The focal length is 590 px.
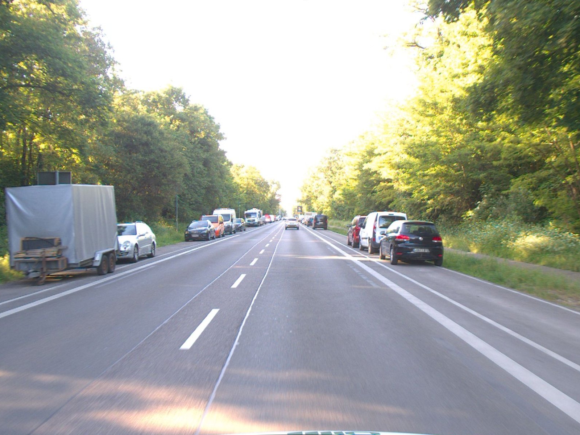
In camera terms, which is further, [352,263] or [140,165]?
[140,165]

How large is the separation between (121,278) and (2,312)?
16.2 ft

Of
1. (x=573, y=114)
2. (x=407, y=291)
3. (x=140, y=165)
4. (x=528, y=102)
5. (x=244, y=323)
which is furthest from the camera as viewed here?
(x=140, y=165)

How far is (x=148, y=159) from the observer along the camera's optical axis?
5009cm

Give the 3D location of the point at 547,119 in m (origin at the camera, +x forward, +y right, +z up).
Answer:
(17.84, 7.94, 2.87)

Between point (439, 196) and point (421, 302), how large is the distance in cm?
3337

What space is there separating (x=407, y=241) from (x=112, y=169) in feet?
128

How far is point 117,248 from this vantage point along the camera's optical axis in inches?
716

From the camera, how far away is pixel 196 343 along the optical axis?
7027mm

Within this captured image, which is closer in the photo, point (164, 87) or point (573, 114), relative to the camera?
point (573, 114)

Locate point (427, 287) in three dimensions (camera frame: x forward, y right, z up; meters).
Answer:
(12.83, 3.03, -1.47)

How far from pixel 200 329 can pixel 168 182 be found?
146 ft

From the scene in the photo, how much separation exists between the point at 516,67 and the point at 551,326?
8.78 meters

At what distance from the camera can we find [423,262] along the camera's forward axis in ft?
65.4

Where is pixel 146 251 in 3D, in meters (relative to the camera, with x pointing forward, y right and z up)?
(23.08, -5.63, -1.26)

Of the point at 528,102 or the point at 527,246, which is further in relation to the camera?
the point at 527,246

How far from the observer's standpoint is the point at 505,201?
30615 millimetres

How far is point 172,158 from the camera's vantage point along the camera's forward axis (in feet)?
171

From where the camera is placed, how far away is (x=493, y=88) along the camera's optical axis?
1754 cm

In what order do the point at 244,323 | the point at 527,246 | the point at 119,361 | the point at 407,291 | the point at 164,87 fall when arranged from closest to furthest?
1. the point at 119,361
2. the point at 244,323
3. the point at 407,291
4. the point at 527,246
5. the point at 164,87

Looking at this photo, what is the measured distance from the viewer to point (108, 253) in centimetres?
1777

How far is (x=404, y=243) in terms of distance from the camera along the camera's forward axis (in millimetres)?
19364

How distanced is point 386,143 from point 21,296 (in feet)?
167
